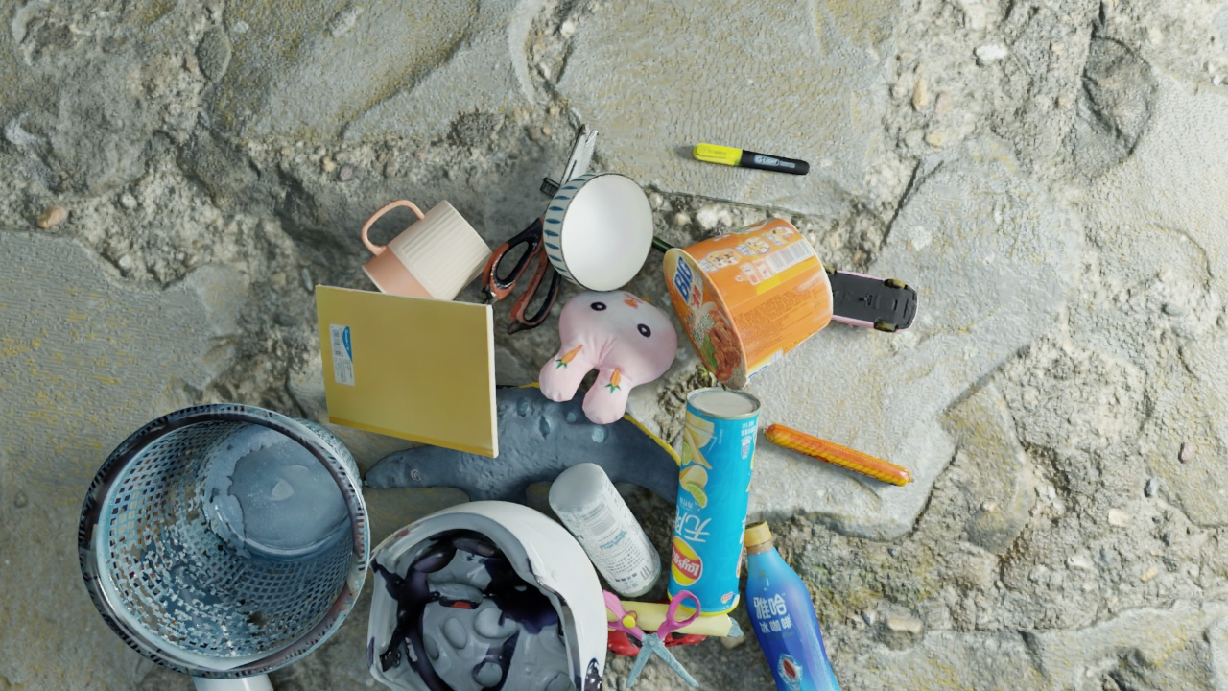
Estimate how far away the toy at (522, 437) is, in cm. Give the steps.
Endpoints: (364, 475), (678, 477)
Real size ~ 31.2 cm
Apparent size = sqrt((678 - 364)**2 + (477 - 475)**2) = 314 px
Focal length ~ 880 px
Distance from the camera = focal length * real size / apparent size = 880 * 31.2 / 314 = 87.4 cm
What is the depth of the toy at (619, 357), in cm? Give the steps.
Endpoints: (649, 303), (587, 419)
Real size ~ 12.8 cm
Apparent size = sqrt((649 - 587)**2 + (419 - 303)**2) = 132 px
Distance from the camera = focal length * real size / apparent size = 880 * 12.8 / 132 = 85.3 cm
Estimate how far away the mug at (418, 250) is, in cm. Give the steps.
Endpoints: (367, 248), (490, 248)
Real size ~ 12.2 cm
Apparent size = 490 - 367 = 123 px
Distance from the camera = focal length * real size / apparent size = 880 * 12.2 / 123 = 87.3 cm
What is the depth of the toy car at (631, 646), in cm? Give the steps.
Endpoints: (610, 623), (706, 638)
Real size ~ 9.8 cm
Apparent size = sqrt((706 - 610)**2 + (638 - 623)**2) = 97 px
Distance from the camera = focal length * real size / apparent size = 880 * 9.8 / 97 = 88.9 cm
